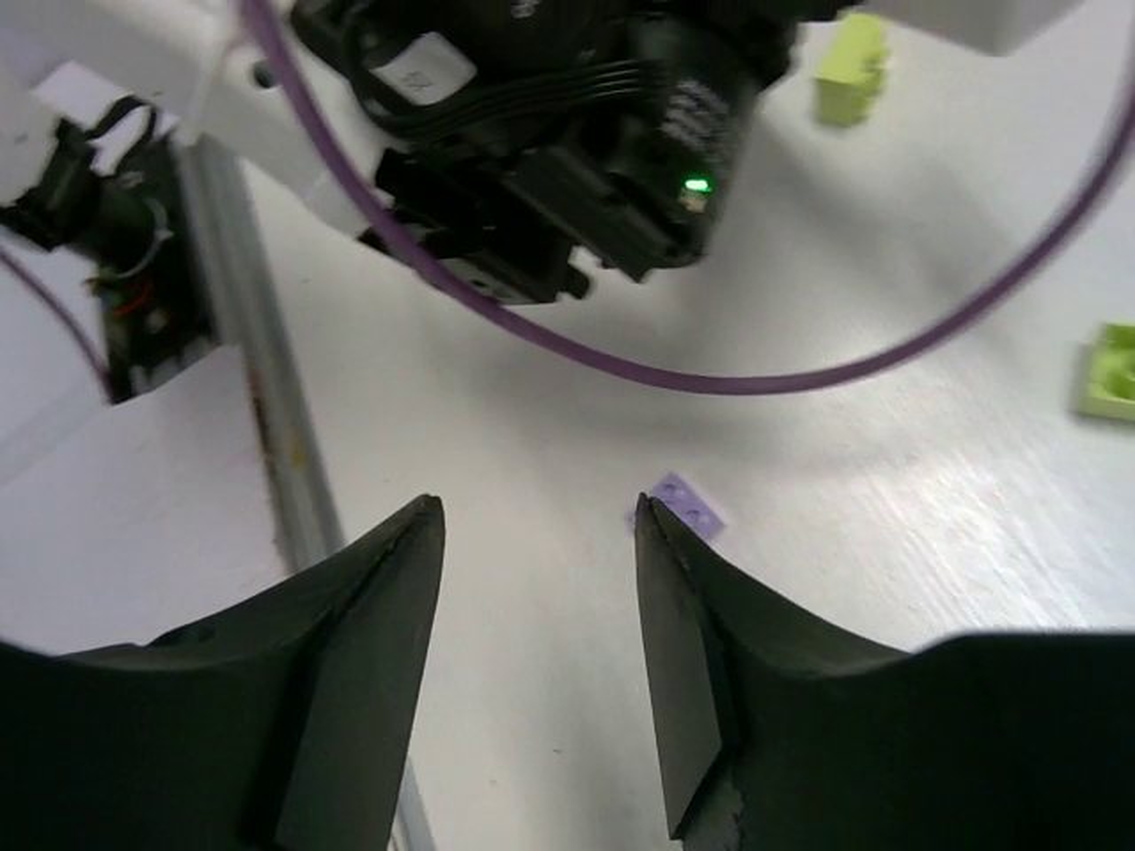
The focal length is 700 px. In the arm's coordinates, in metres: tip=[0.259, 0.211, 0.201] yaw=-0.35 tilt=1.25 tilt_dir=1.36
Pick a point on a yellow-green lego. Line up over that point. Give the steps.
Yellow-green lego: at (853, 71)
Going straight down, the gripper lands at: (708, 599)
Gap right in the image ≈ 0.090 m
Gap up in the image ≈ 0.234 m
Image right, in the arm's axes = (cos(yaw), sin(yaw)) = (cos(-0.35), sin(-0.35)) = (0.939, -0.343)
Image up, in the arm's axes = (-sin(yaw), cos(yaw)) = (0.343, 0.939)
Move = gap right · image right + gap up · image up = 0.090 · (0.939, -0.343) + 0.234 · (0.343, 0.939) = (0.165, 0.189) m
Target = tip + move = (0.259, 0.211) + (0.165, 0.189) = (0.424, 0.400) m
Distance to move = √(0.165² + 0.189²) = 0.251 m
Lined up before moving (within 0.02 m)? 0.251 ≥ 0.02, so no
